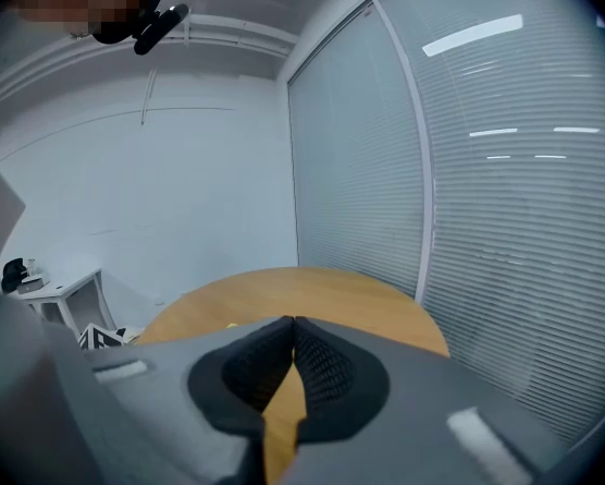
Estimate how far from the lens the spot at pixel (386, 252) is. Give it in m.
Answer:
0.773 meters
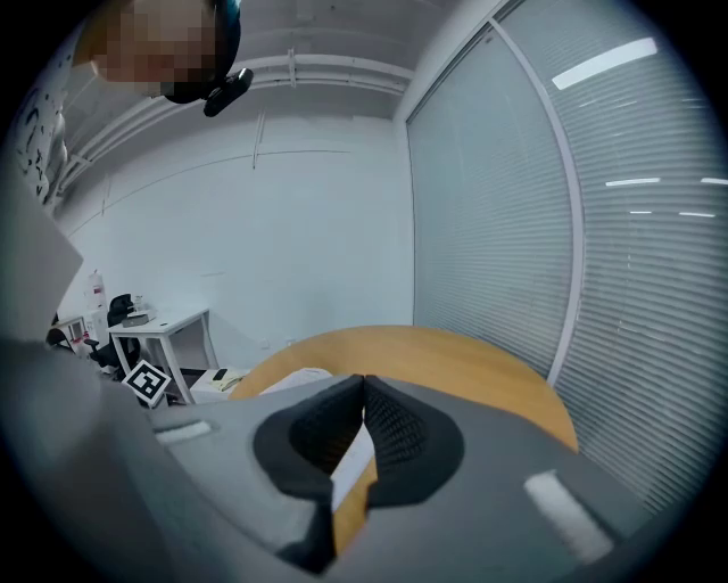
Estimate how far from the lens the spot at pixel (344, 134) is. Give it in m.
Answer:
1.356 meters
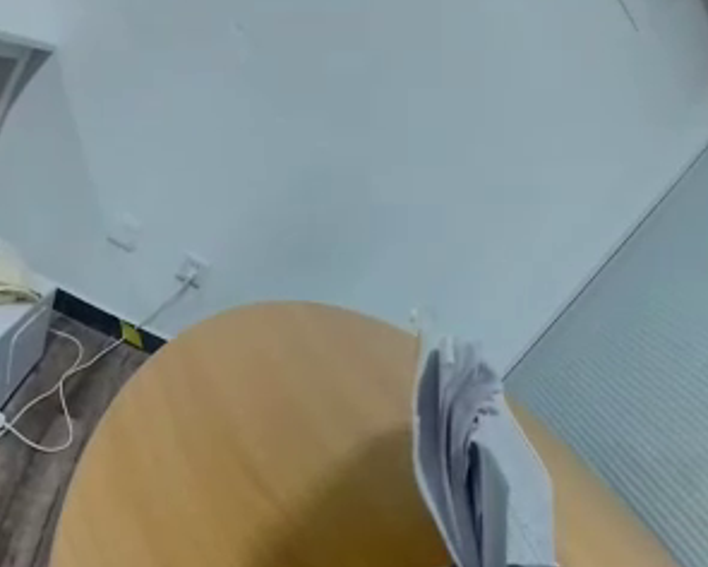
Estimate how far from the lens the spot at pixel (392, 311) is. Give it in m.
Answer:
1.440 meters
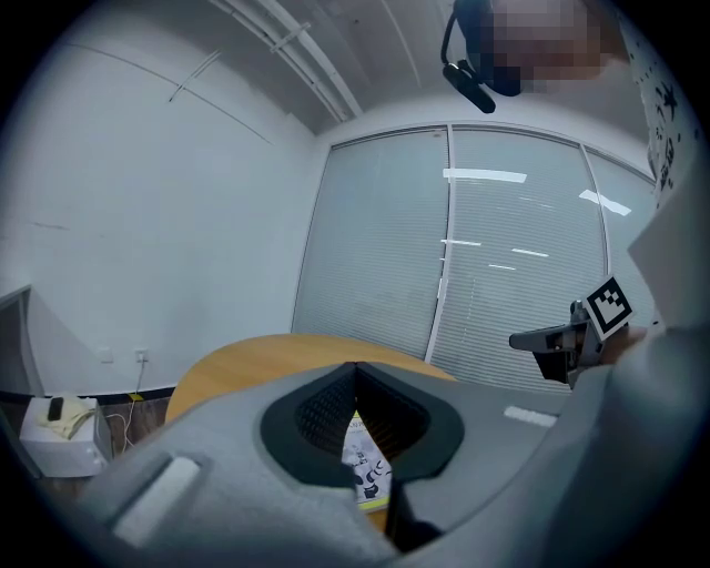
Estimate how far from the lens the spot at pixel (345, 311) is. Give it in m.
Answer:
1.170 meters
